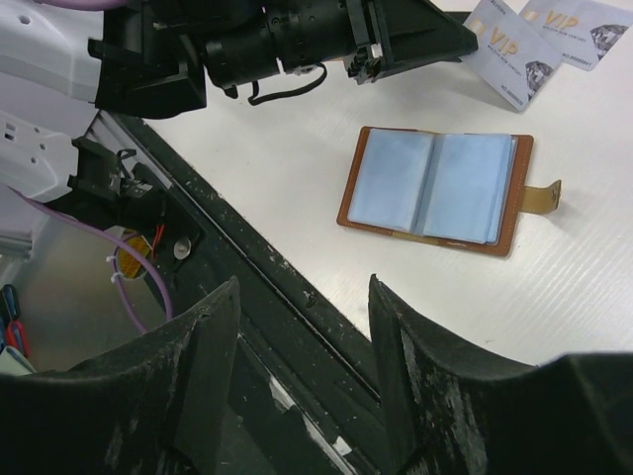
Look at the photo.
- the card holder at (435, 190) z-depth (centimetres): 34.2
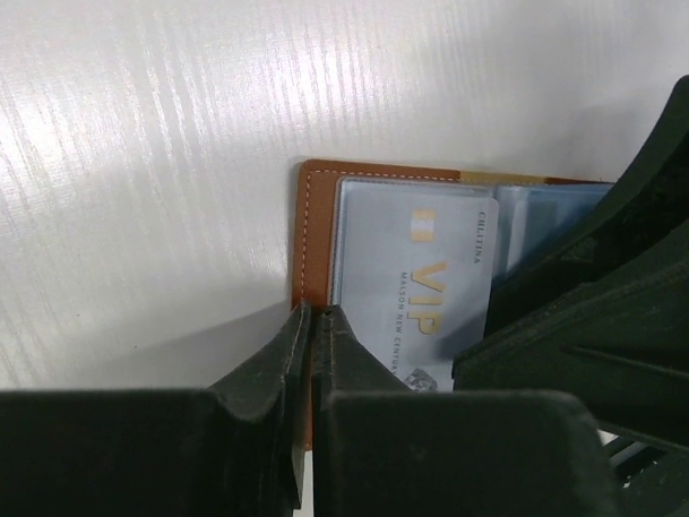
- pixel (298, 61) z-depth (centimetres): 13.9
